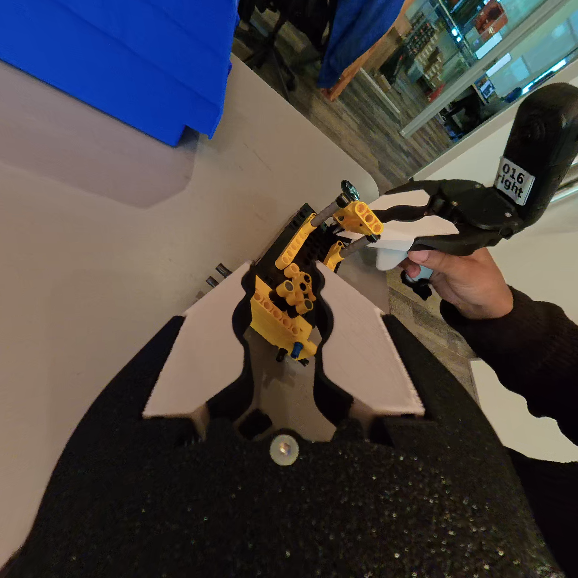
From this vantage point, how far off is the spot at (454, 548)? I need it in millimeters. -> The depth of the spot at (454, 548) is 40 millimeters.
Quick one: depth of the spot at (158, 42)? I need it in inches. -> The camera is separated from the spot at (158, 42) by 5.0 inches.
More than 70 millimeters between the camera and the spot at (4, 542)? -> yes
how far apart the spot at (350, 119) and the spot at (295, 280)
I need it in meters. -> The spot at (350, 119) and the spot at (295, 280) sit about 2.852 meters from each other.
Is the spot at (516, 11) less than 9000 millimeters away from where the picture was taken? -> yes
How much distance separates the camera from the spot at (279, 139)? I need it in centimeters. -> From where the picture was taken, the spot at (279, 139) is about 27.8 centimeters away.
